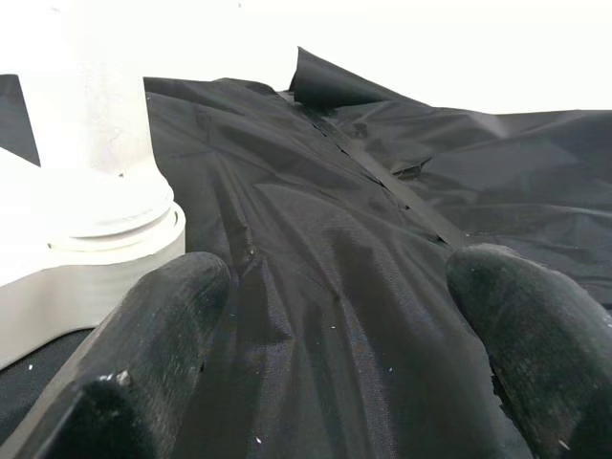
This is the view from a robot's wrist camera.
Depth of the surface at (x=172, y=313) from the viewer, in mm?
About 68 millimeters

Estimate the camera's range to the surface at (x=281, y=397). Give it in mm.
About 111 millimeters

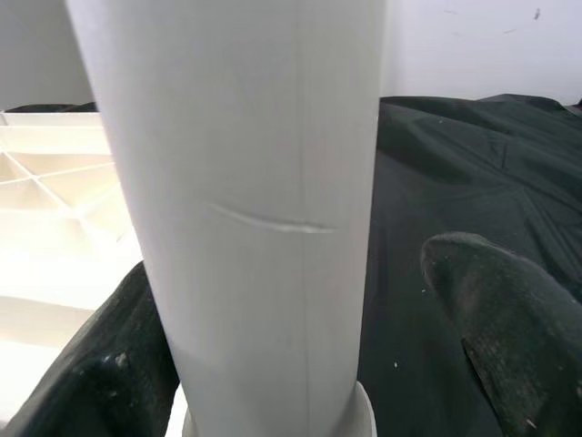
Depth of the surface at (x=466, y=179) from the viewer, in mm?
About 314 millimeters

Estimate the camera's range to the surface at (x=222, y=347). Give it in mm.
About 59 millimeters

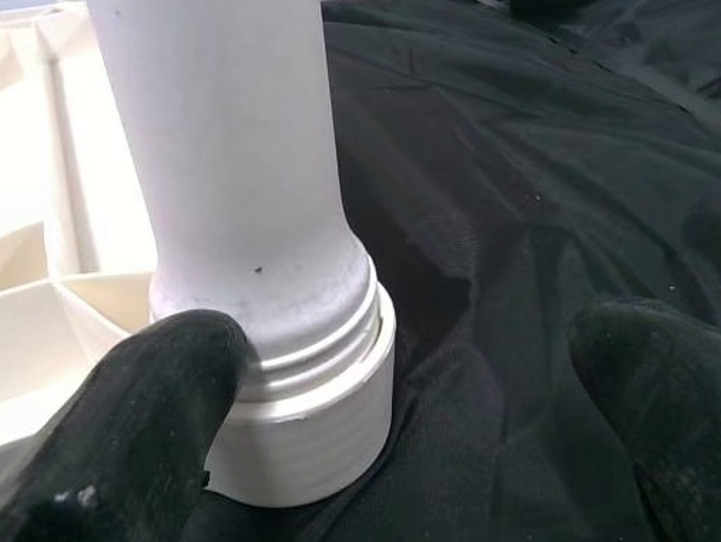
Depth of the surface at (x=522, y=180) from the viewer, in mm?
About 210 millimeters

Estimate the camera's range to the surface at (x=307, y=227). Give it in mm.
About 95 millimeters

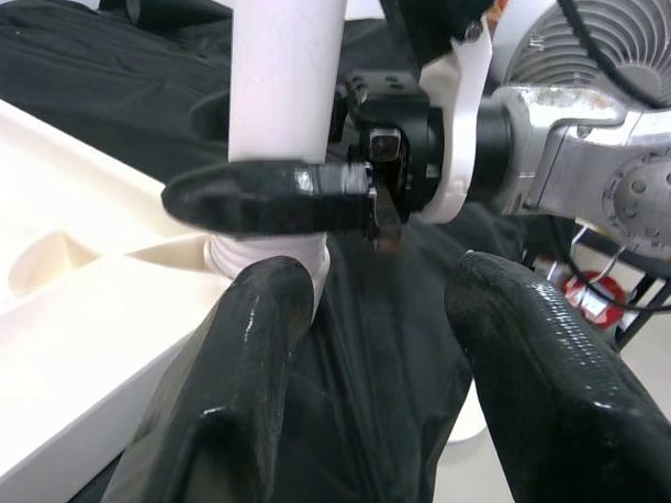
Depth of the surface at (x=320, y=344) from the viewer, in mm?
About 182 millimeters

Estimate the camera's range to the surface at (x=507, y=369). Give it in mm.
About 71 millimeters

